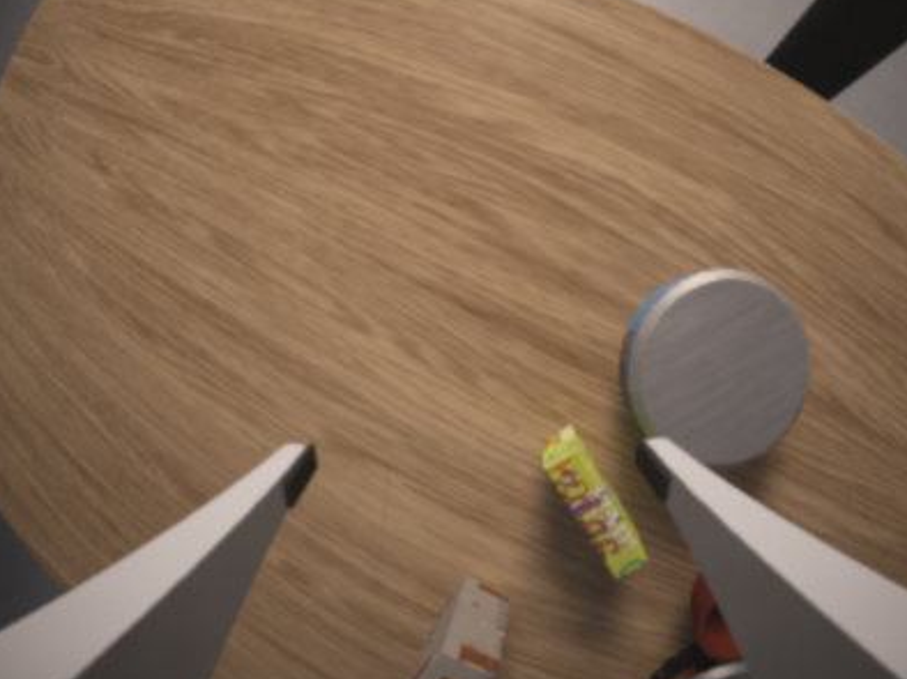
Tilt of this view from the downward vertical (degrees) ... 11
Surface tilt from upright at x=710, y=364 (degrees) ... 90
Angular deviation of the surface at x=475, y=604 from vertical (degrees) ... 0
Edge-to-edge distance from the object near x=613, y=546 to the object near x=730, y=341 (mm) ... 26
